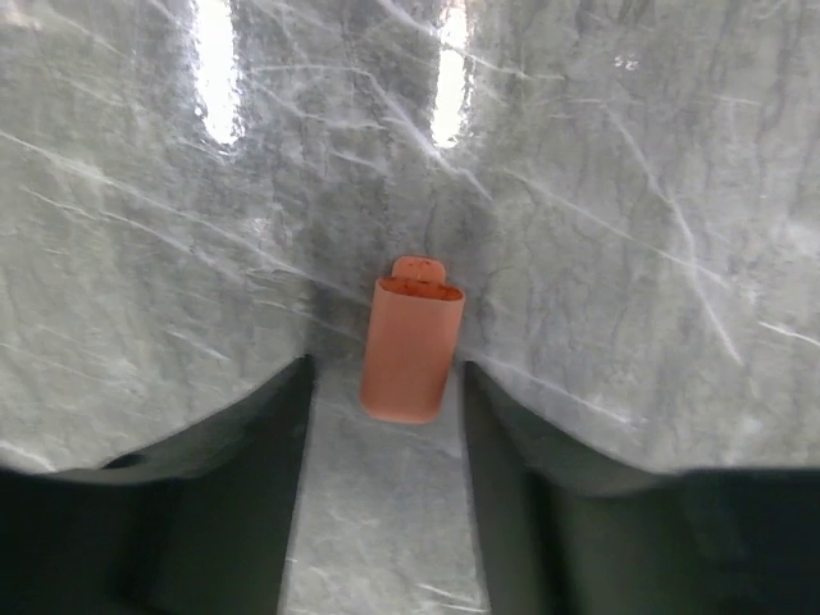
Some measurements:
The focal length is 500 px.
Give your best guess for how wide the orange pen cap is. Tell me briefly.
About 23 mm across.

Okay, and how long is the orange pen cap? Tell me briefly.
Around 46 mm long.

